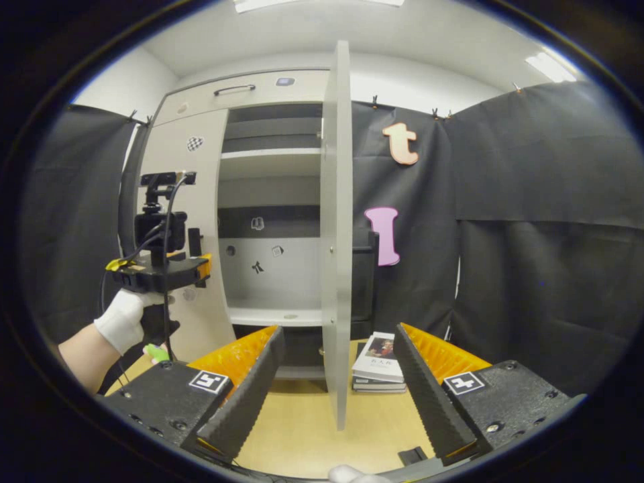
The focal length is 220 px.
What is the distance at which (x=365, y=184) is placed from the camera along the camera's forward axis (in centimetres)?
98.0

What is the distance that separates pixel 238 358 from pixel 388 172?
1.063m

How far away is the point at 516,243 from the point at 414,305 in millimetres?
668

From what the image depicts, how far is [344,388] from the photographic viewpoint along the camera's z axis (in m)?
0.235

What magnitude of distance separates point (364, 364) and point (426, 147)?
120.6 centimetres

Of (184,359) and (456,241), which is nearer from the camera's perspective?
(184,359)

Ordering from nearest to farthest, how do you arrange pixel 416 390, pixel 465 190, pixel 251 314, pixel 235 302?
pixel 416 390 < pixel 251 314 < pixel 235 302 < pixel 465 190

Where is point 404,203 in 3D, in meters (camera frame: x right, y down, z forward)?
(0.406, -0.215, 0.992)

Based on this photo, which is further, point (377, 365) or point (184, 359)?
point (377, 365)

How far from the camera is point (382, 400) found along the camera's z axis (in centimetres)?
53.0

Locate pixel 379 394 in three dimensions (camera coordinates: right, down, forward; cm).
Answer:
(19.2, 61.9, 56.7)

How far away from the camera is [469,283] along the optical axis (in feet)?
3.084

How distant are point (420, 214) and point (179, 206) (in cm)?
102.8

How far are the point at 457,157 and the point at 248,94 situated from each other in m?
1.081

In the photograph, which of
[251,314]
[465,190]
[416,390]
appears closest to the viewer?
[416,390]

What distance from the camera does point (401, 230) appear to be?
1.001 m

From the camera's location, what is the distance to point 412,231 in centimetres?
101.7

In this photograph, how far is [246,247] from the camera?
0.778 metres

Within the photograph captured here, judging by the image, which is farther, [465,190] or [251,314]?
[465,190]

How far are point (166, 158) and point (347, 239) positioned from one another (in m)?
0.523

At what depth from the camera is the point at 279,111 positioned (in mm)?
467

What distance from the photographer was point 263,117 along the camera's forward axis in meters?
0.495

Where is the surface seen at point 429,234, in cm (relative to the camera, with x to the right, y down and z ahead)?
(55.9, -4.4, 102.1)
